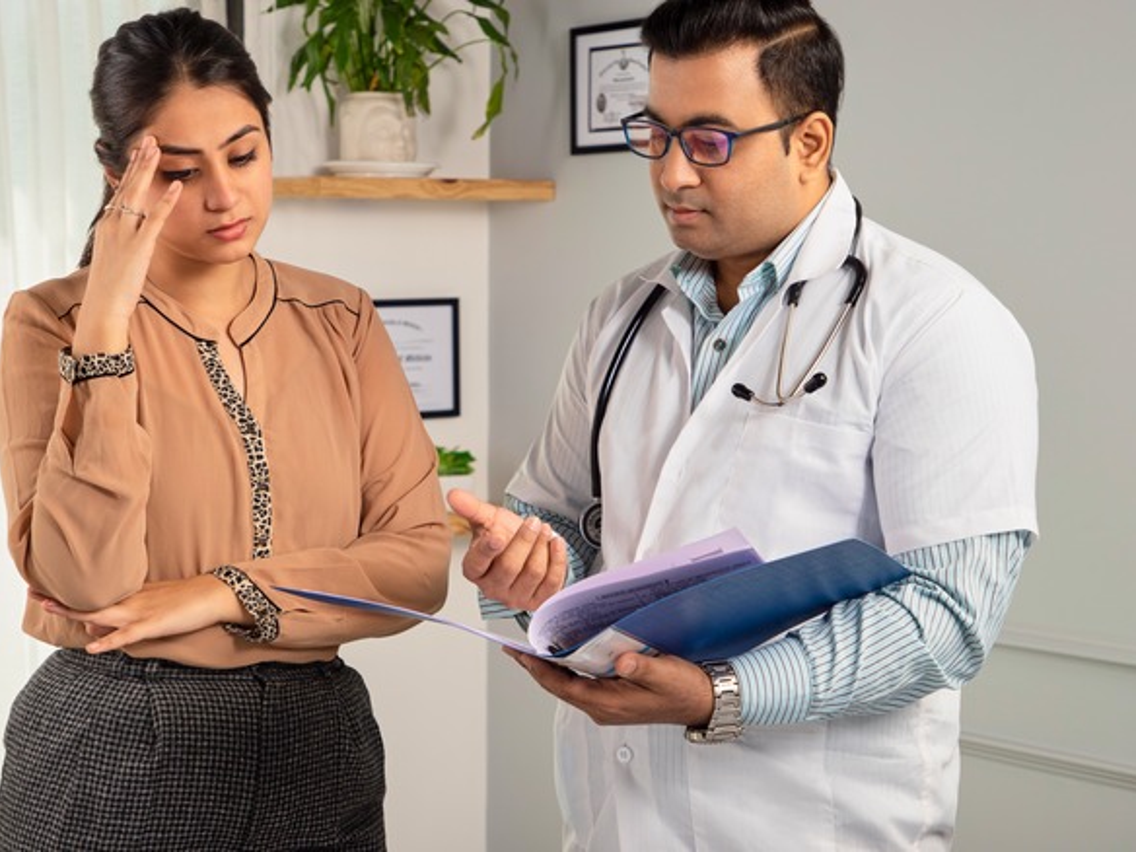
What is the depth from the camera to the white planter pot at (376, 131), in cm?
343.4
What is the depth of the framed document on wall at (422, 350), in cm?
373.2
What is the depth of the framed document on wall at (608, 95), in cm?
352.7
